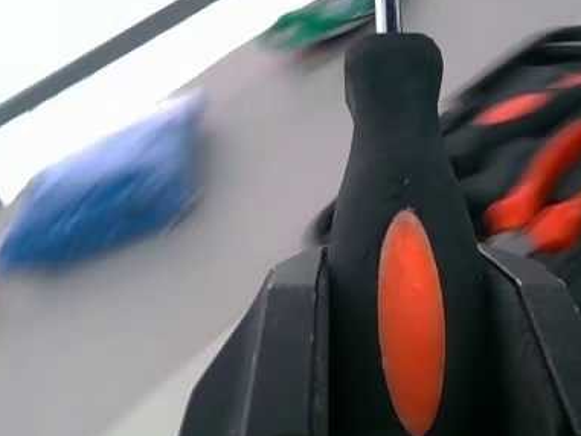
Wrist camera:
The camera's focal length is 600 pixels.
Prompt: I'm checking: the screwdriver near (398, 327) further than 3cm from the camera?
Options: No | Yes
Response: Yes

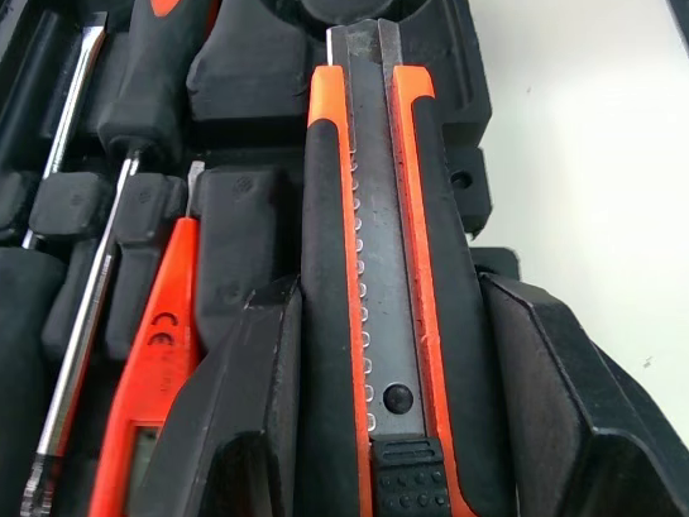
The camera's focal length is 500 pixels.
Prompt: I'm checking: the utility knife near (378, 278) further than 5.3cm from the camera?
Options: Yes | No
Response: Yes

